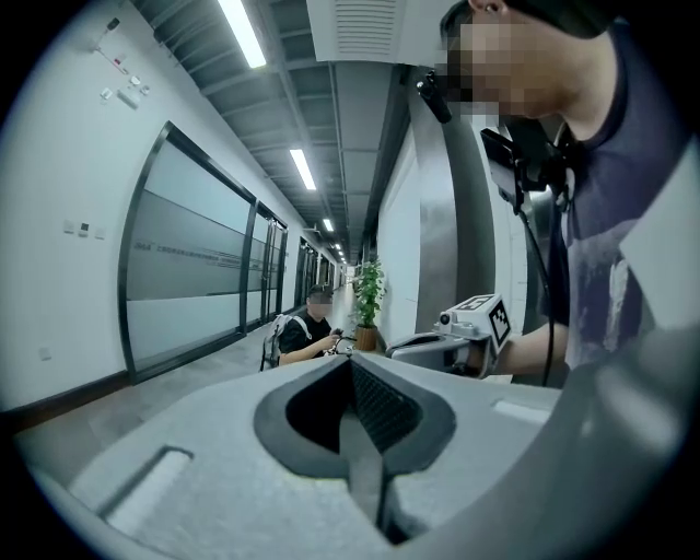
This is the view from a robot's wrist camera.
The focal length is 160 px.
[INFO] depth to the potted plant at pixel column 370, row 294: 2.7 m
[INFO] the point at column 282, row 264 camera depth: 4.0 m
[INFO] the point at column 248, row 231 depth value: 2.7 m
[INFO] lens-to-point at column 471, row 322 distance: 0.2 m
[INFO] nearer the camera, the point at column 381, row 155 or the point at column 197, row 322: the point at column 197, row 322
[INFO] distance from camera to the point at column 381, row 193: 3.4 m
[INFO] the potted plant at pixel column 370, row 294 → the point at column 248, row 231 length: 2.5 m
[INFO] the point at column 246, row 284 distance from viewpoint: 2.7 m
